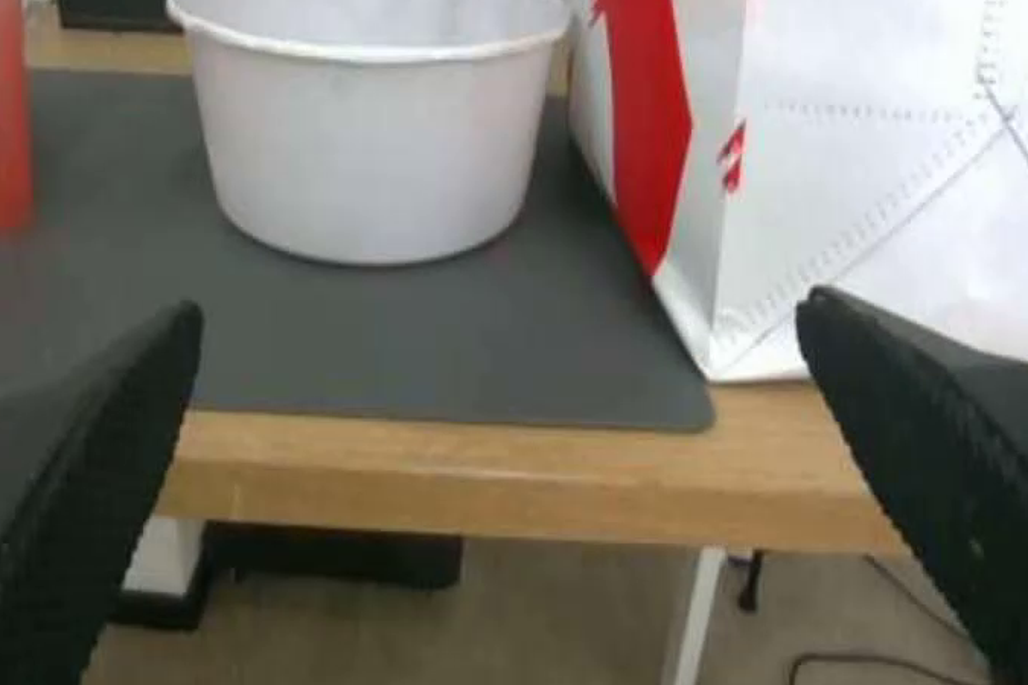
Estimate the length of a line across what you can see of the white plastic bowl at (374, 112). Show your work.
True size ≈ 18.6 cm
Opposite edges: (198, 112), (542, 112)
Size in pixels = 542 − 198 = 344 px
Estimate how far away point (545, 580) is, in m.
1.387
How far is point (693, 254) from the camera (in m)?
0.328
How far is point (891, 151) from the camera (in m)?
0.297
